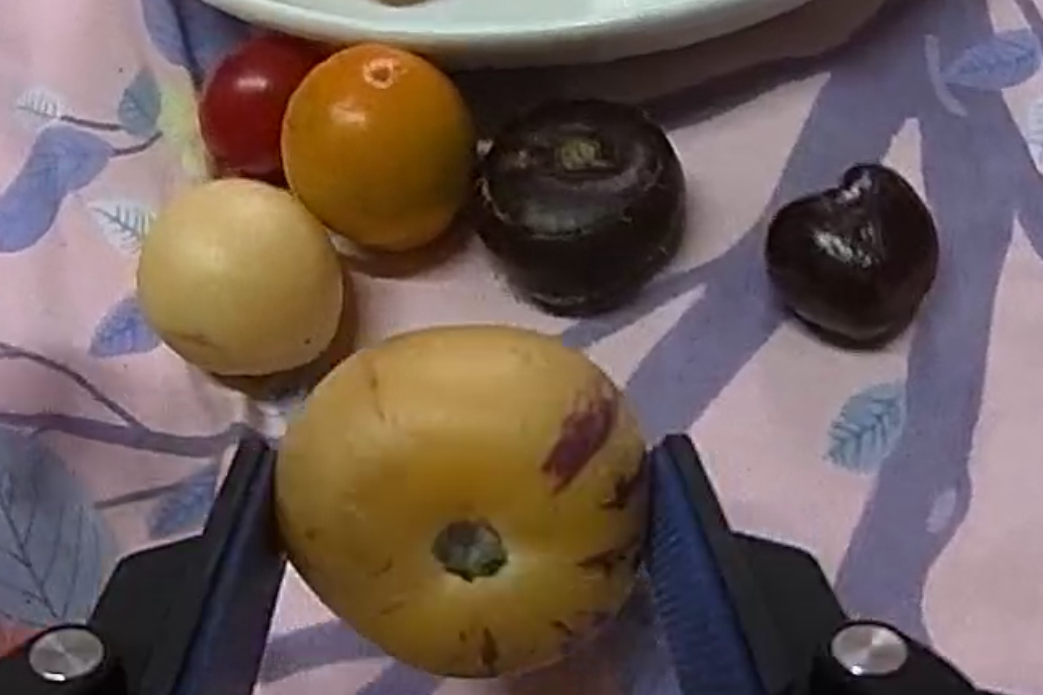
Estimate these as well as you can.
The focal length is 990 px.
With the origin at the dark brown fruit near (579,199) and x increasing to the right in the image, is the red tomato near (252,102)'s x coordinate positive or negative?
negative

If a hook dragged the dark plum horizontally until it reached the nearer side edge of the picture, would it move left or right?
right

Towing the yellow melon-like fruit near (466,495) and the red tomato near (252,102) away from the lens together, is the yellow melon-like fruit near (466,495) the trailing one?
yes

Reading the picture downward from its upper edge, which comes last, the pale yellow fruit near (242,276) or the red tomato near (252,102)?
the pale yellow fruit

If the arm drove the camera straight at either of the red tomato near (252,102) or the yellow melon-like fruit near (466,495) at the same speed, which would leave more time to stop before impact?
the red tomato

Would the centre of the photo get closer to the dark plum if the dark plum were nudged slightly rightward?
no

